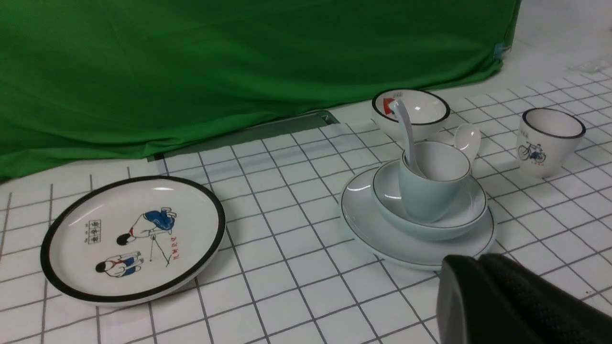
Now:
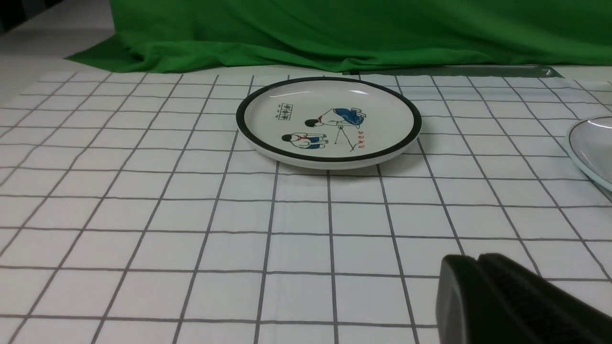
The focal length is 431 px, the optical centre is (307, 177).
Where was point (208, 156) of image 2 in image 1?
[20, 315]
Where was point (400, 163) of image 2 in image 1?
[214, 263]
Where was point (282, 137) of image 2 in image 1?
[96, 268]
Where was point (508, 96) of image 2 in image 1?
[296, 157]
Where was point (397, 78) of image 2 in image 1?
[200, 156]
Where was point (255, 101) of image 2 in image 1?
[58, 232]
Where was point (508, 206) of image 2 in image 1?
[304, 285]
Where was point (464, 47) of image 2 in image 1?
[254, 109]
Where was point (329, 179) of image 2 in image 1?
[150, 306]
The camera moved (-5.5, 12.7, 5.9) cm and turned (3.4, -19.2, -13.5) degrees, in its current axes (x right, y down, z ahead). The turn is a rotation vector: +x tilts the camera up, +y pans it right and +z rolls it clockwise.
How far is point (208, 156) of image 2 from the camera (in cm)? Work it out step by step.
Match in image 1: (20, 315)
Lens distortion: small
Without the rotation = (20, 315) rotated by (-3.4, 19.2, 13.5) degrees = (170, 274)
Shift in y = 274 - 156 = 118 px
Pixels from centre = 274 - 177 = 97 px
Depth = (focal length * move down - pixels from centre * move ahead) / shift = (431 * 12.7 - 97 * 5.9) / 118 = (5473.7 - 572.3) / 118 = 4901.4 / 118 = 41.5 cm
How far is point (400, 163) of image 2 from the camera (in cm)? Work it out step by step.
Match in image 1: (214, 263)
Lens distortion: small
Without the rotation = (214, 263) rotated by (-3.4, 19.2, 13.5) degrees = (338, 281)
Shift in y = 281 - 163 = 118 px
Pixels from centre = 281 - 177 = 104 px
Depth = (focal length * move down - pixels from centre * move ahead) / shift = (431 * 12.7 - 104 * 5.9) / 118 = (5473.7 - 613.6) / 118 = 4860.1 / 118 = 41.2 cm
